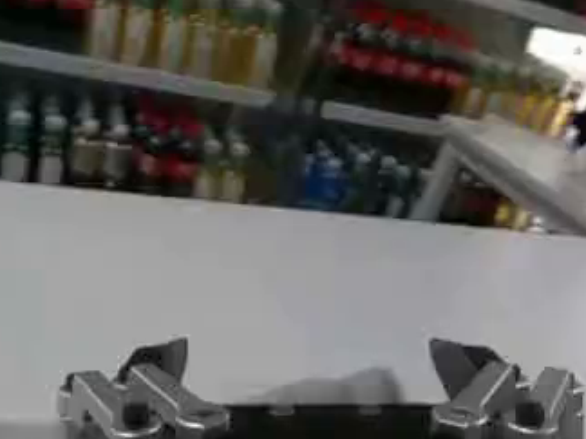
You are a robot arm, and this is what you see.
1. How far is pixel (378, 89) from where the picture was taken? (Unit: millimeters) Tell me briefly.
The range from the camera to pixel (378, 89) is 1557 millimeters.
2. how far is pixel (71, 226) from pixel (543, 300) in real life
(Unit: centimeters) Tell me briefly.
The distance separating pixel (543, 300) and pixel (71, 226) is roughly 49.9 centimeters.
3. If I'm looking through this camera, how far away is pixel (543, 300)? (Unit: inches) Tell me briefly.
Pixel (543, 300) sits 26.2 inches from the camera.
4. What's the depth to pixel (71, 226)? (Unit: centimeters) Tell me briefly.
From the viewpoint of this photo, pixel (71, 226) is 52.0 centimeters away.
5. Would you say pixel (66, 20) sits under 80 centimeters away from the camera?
no
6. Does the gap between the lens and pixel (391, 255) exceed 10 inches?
yes
